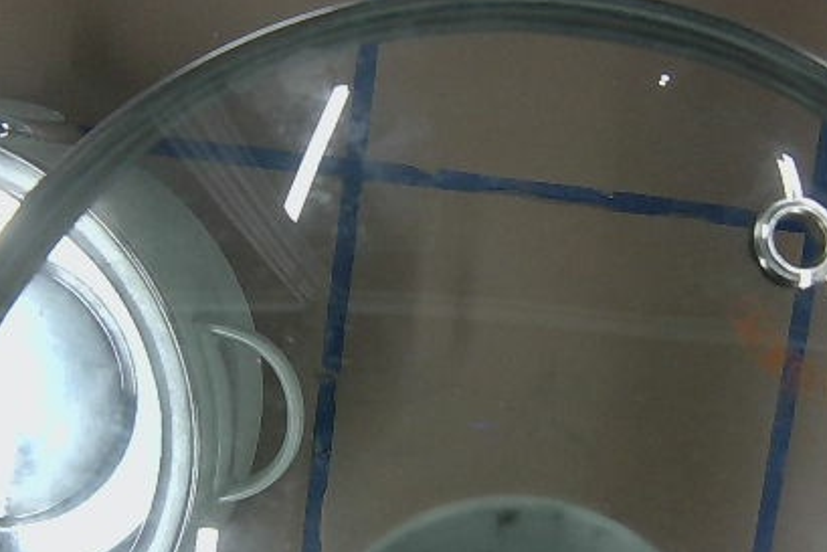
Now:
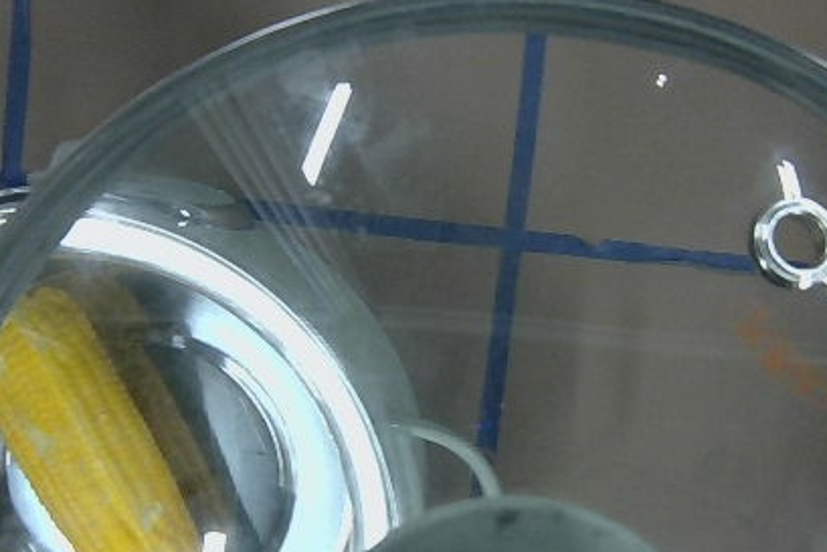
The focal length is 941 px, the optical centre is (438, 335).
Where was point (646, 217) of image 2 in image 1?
[480, 150]
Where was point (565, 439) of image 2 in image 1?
[404, 362]
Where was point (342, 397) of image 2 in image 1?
[145, 297]
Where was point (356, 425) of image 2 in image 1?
[159, 325]
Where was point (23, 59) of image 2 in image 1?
out of view
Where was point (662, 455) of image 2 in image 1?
[496, 379]
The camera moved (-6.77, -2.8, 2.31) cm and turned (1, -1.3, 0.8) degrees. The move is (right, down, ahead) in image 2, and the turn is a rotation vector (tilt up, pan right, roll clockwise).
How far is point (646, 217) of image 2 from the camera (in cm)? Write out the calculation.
Same point in image 1: (480, 150)
Lens distortion: small
With the camera's turn undone = (480, 150) rotated by (-1, 1.3, -0.8) degrees = (499, 166)
Parallax in x = 499 - 646 = -147 px
Pixels from centre = 499 - 438 = 61 px
Depth = (focal length * move right - pixels from centre * move ahead) / parallax = (941 * (-6.77) - 61 * 2.31) / (-147) = (-6370.57 - 140.91) / (-147) = -6511.48 / (-147) = 44.3 cm
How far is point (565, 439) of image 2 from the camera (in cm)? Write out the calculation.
Same point in image 1: (404, 362)
Lens distortion: small
With the camera's turn undone = (404, 362) rotated by (-1, 1.3, -0.8) degrees = (426, 379)
Parallax in x = 426 - 565 = -139 px
Pixels from centre = 426 - 438 = -12 px
Depth = (focal length * move right - pixels from centre * move ahead) / parallax = (941 * (-6.77) - (-12) * 2.31) / (-139) = (-6370.57 - (-27.72)) / (-139) = -6342.85 / (-139) = 45.6 cm
